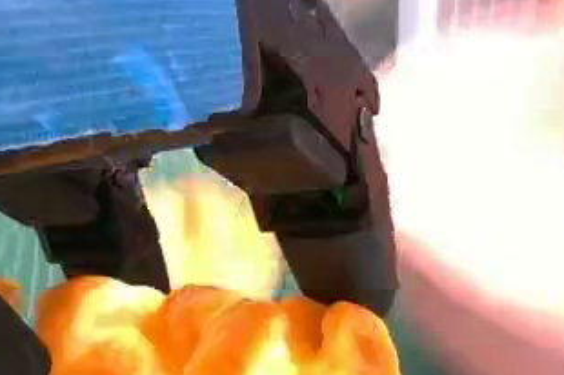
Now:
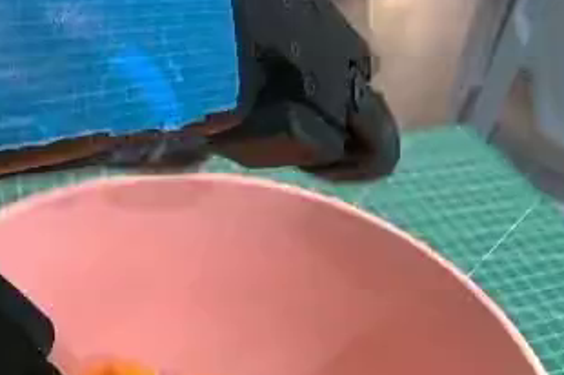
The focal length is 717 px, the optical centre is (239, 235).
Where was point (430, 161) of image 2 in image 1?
out of view
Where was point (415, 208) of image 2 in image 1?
out of view
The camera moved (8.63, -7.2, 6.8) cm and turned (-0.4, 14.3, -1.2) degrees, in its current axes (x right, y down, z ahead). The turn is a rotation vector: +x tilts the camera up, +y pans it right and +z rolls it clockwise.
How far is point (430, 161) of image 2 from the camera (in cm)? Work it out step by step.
Same point in image 1: out of view, so can't triangulate
Depth ≈ 46.8 cm
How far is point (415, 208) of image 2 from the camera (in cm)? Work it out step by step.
Same point in image 1: out of view, so can't triangulate
Depth ≈ 42.4 cm
